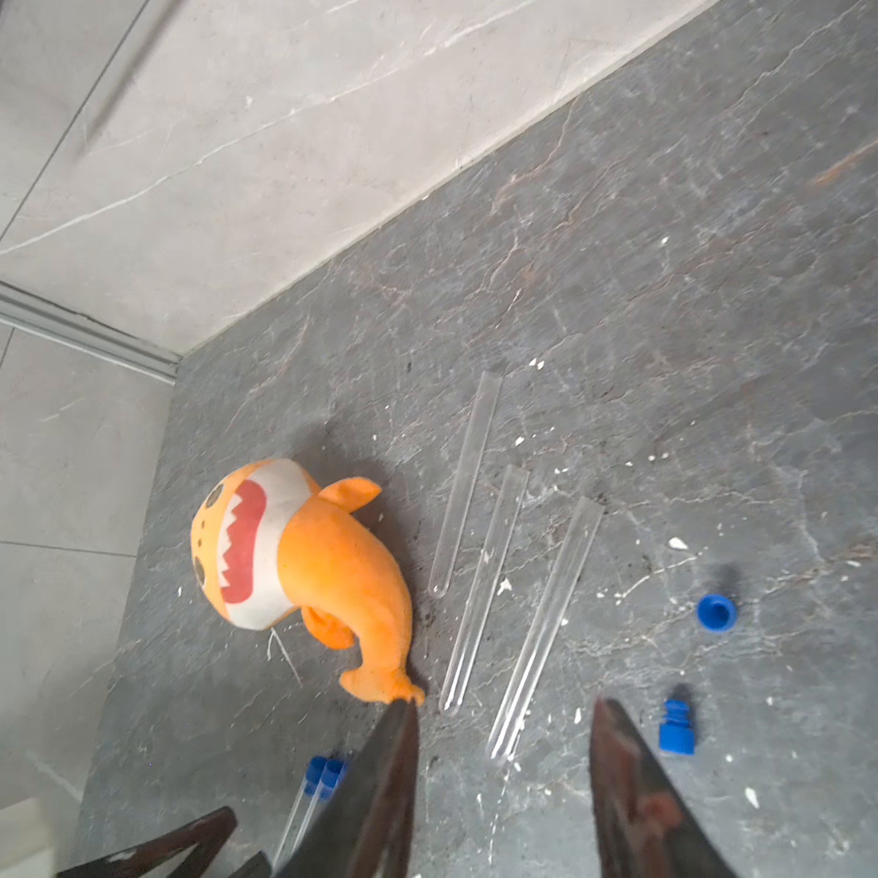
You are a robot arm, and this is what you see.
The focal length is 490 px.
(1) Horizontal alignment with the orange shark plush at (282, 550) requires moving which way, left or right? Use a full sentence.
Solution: To center on the orange shark plush, the arm must translate left.
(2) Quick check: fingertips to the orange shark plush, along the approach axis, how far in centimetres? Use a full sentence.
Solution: To be level with the orange shark plush, the gripper must still advance 20.6 centimetres.
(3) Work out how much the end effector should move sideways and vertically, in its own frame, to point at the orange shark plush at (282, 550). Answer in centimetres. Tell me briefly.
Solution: The gripper should go 15.7 centimetres left and 12.5 centimetres down.
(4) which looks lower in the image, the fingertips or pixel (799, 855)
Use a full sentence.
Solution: In the image, pixel (799, 855) appears lower than the fingertips.
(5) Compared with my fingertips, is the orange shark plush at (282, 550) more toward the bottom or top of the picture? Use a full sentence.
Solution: The orange shark plush at (282, 550) is closer to the top edge than the fingertips.
